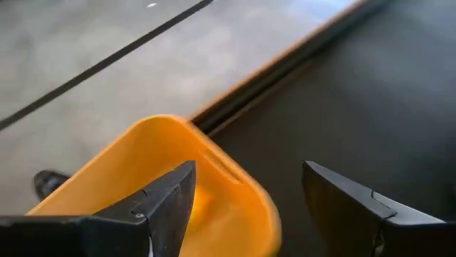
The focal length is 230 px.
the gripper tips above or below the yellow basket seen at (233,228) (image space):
above
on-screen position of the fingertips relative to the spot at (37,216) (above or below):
above
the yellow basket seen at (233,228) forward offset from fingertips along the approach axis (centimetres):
7
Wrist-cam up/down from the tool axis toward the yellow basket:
down
